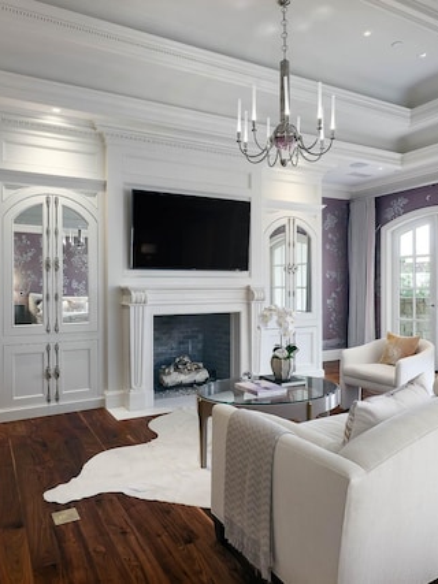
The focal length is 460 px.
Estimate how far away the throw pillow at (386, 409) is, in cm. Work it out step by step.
Opposite edges: (343, 432), (429, 388)
Physical span ≈ 37.6 cm
Span in the image = √((429 − 343)² + (432 − 388)²) = 97 px
Distance from the camera = focal length × physical span ÷ span in the image = 460 × 37.6 ÷ 97 = 178.3 cm
